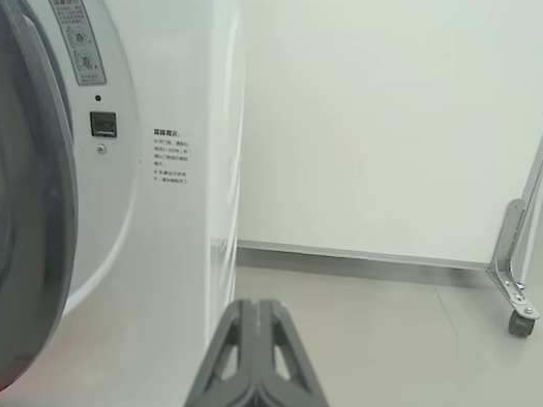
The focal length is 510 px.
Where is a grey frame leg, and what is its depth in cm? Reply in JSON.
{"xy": [509, 285], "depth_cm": 98.1}
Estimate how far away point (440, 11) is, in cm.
81.1
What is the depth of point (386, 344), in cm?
88.3
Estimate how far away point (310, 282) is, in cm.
106.7
